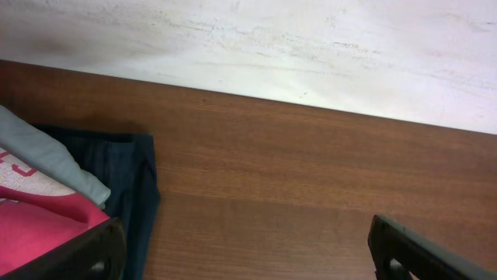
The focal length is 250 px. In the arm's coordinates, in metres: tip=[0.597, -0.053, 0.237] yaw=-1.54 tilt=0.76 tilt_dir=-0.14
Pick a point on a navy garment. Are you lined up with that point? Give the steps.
Navy garment: at (114, 155)
Spot straight below the gripper: (218, 220)
Offset right in the picture ≈ -0.121 m
Offset up in the picture ≈ 0.069 m
Picture right, in the arm's axes = (cos(yaw), sin(yaw)) = (cos(-1.54), sin(-1.54)) = (0.031, -1.000)
Picture up, in the arm's axes = (-sin(yaw), cos(yaw)) = (1.000, 0.031)
Move = offset right × picture right + offset up × picture up = -0.121 × (0.031, -1.000) + 0.069 × (1.000, 0.031) = (0.065, 0.123) m
Goal = tip + move = (0.597, -0.053) + (0.065, 0.123) = (0.662, 0.070) m
Length of the move = √(0.065² + 0.123²) = 0.139 m
Lined up (within 0.02 m)? 0.139 ≥ 0.02, so no
